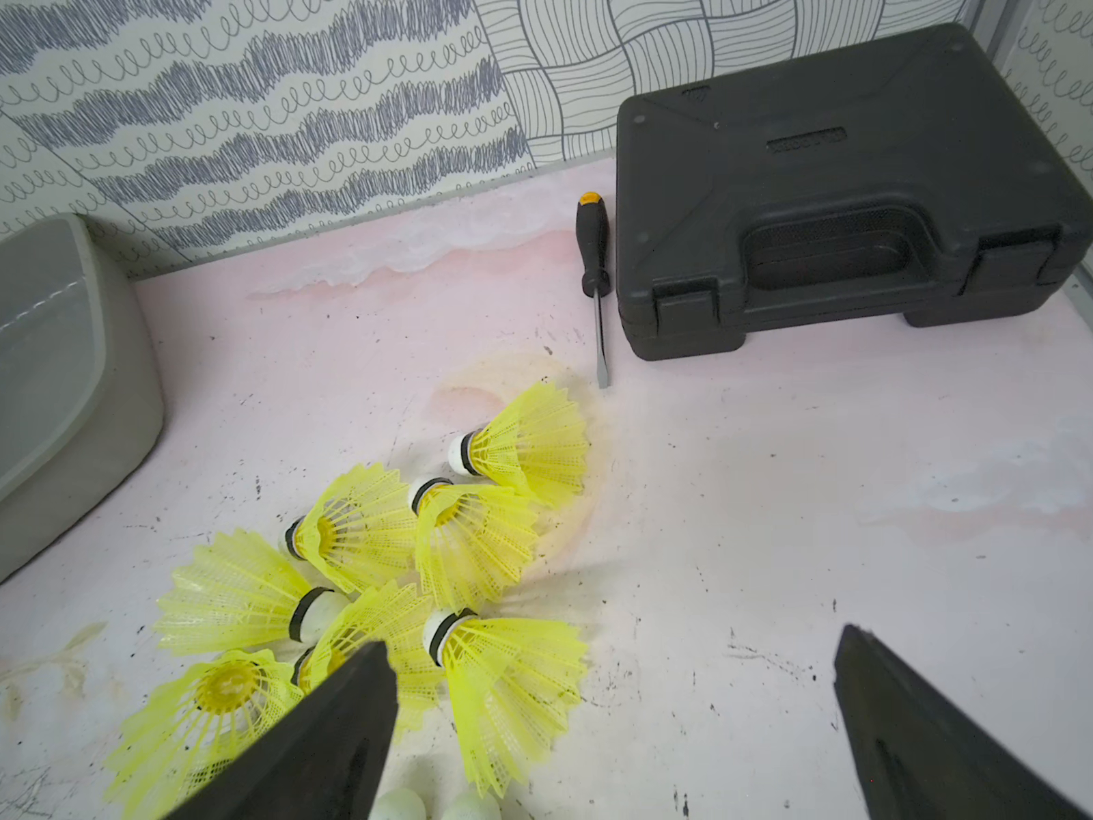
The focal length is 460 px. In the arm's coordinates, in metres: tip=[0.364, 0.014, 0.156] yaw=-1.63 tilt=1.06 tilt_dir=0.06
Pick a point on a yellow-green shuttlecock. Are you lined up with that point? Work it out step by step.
Yellow-green shuttlecock: at (529, 451)
Where the gripper would land if lowered straight down: (676, 698)
Gap right in the image ≈ -0.064 m
Gap up in the image ≈ 0.098 m
Image right, in the arm's axes = (cos(yaw), sin(yaw)) = (cos(-1.63), sin(-1.63)) = (-0.059, -0.998)
Image up, in the arm's axes = (-sin(yaw), cos(yaw)) = (0.998, -0.059)
Move = gap right × image right + gap up × image up = -0.064 × (-0.059, -0.998) + 0.098 × (0.998, -0.059) = (0.102, 0.058) m
New position = tip + move = (0.364, 0.014) + (0.102, 0.058) = (0.466, 0.072) m
Length of the move = √(0.102² + 0.058²) = 0.117 m
Lined up (within 0.02 m)? 0.117 ≥ 0.02, so no
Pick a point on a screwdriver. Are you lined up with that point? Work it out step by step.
Screwdriver: at (593, 220)
Where the gripper would land if lowered straight down: (676, 698)
Gap right in the image ≈ -0.039 m
Gap up in the image ≈ 0.280 m
Image right, in the arm's axes = (cos(yaw), sin(yaw)) = (cos(-1.63), sin(-1.63)) = (-0.059, -0.998)
Image up, in the arm's axes = (-sin(yaw), cos(yaw)) = (0.998, -0.059)
Move = gap right × image right + gap up × image up = -0.039 × (-0.059, -0.998) + 0.280 × (0.998, -0.059) = (0.282, 0.022) m
New position = tip + move = (0.364, 0.014) + (0.282, 0.022) = (0.646, 0.036) m
Length of the move = √(0.282² + 0.022²) = 0.283 m
Lined up (within 0.02 m)? 0.283 ≥ 0.02, so no
